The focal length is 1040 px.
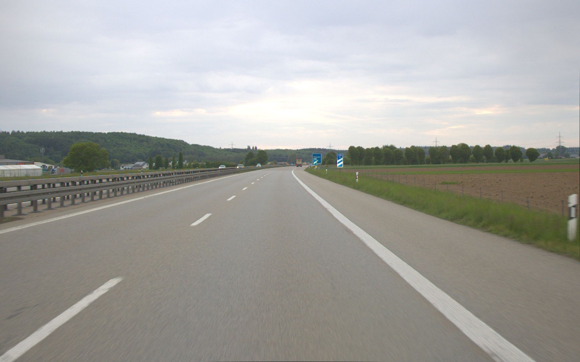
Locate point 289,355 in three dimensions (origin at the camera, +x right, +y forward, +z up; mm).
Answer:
(8, 8304, -1422)

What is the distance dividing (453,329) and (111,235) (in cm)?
1296

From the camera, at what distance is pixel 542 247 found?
1926cm

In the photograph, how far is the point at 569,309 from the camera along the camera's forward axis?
11003 mm

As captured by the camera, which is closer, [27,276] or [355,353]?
[355,353]

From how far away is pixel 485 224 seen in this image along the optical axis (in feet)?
84.2

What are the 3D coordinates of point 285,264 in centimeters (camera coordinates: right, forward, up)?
(-5, 1556, -130)

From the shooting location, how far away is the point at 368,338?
358 inches

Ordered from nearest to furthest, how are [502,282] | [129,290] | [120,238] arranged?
[129,290]
[502,282]
[120,238]

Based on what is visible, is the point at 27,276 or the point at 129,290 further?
the point at 27,276

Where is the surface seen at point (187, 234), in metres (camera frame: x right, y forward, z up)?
(-2.12, 21.77, -1.20)

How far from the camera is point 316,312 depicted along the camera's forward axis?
10.6 metres

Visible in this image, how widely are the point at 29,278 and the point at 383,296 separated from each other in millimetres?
4720

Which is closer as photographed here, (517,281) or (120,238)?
(517,281)

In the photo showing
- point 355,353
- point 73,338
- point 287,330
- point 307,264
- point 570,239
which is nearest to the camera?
point 355,353

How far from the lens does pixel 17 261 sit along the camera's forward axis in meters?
15.7

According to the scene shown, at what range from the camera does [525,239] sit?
2089 cm

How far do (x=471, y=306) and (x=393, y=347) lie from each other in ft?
9.22

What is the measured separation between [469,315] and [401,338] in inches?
64.1

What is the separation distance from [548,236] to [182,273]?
8773 millimetres

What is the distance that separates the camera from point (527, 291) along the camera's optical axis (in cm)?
1257

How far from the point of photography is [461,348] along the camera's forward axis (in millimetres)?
8701

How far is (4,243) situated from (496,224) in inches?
453
